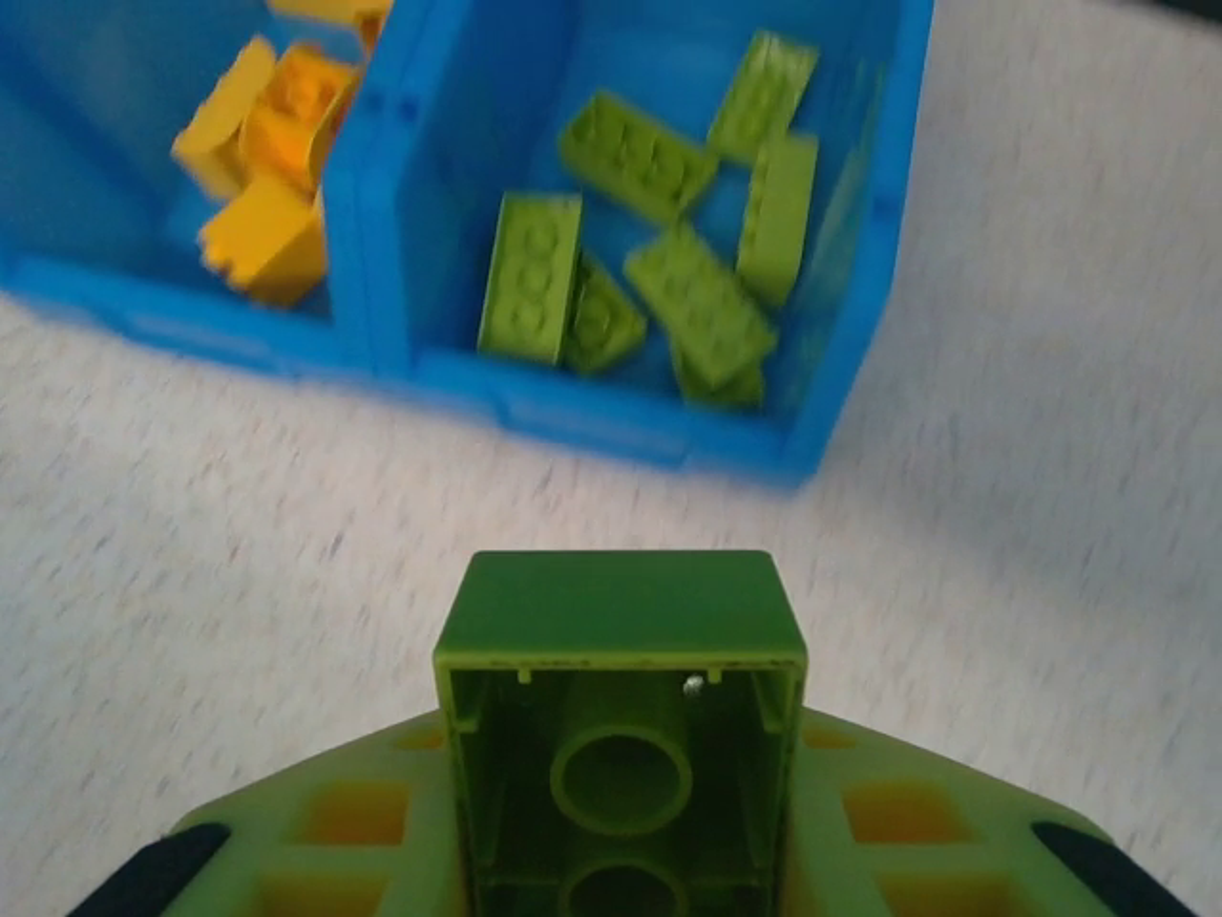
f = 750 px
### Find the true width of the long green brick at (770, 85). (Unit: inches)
1.2in wide.

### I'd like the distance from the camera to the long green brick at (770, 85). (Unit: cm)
That's 33.8cm.

